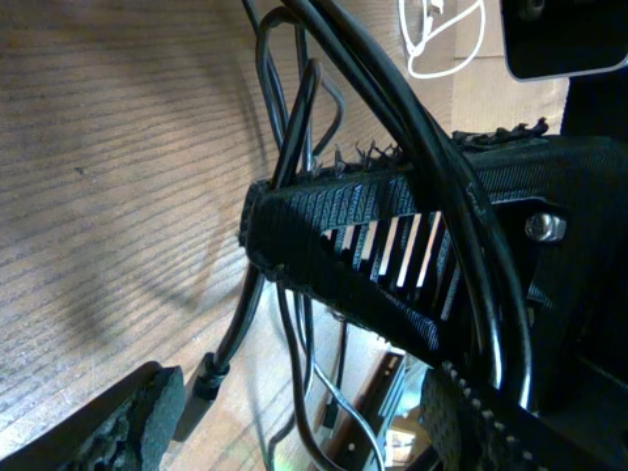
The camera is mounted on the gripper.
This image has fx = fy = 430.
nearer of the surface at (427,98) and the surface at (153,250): The surface at (153,250)
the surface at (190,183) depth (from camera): 18 cm
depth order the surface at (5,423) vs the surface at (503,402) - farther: The surface at (5,423)
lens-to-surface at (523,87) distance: 67 cm
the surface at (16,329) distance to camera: 12 cm
